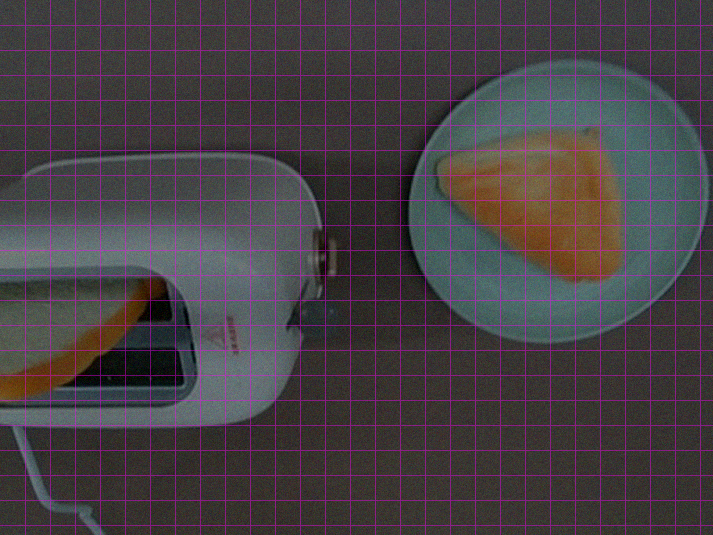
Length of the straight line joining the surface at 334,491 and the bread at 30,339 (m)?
0.351 m or so.
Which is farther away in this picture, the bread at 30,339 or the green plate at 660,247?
The green plate sits farther back.
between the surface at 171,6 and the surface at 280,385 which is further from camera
Looks like the surface at 171,6.
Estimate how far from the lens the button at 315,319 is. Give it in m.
0.402 m, roughly.
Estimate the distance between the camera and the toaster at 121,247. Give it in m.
0.376 m or so.
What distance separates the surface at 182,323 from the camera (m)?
It's roughly 0.393 m from the lens.
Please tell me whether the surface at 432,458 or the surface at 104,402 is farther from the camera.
The surface at 432,458 is further away.
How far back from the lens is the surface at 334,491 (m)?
0.627 m from the camera.
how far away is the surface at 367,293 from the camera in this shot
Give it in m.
The depth is 0.552 m.
